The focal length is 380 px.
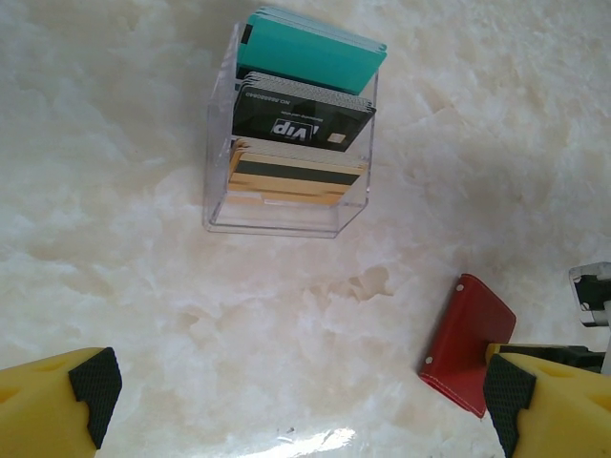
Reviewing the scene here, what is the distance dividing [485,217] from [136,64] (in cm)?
34.1

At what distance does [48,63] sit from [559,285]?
1.697 ft

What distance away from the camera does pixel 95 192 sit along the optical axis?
233 mm

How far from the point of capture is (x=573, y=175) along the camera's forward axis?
0.458m

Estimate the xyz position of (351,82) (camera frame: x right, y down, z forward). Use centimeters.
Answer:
(3.6, -10.2, 25.6)

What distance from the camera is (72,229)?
0.226m

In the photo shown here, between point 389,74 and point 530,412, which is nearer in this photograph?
point 530,412

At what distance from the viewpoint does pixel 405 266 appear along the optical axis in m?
0.330

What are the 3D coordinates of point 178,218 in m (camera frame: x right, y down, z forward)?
(-0.082, -0.009, 0.253)

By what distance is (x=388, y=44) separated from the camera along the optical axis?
0.352m

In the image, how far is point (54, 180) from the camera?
0.737ft

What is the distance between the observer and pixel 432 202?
35.3 cm

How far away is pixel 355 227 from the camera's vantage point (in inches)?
12.33

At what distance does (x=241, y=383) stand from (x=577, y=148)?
49.0 centimetres

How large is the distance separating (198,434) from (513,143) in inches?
16.45

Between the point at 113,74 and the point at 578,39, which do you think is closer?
the point at 113,74

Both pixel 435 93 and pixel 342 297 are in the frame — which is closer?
pixel 342 297
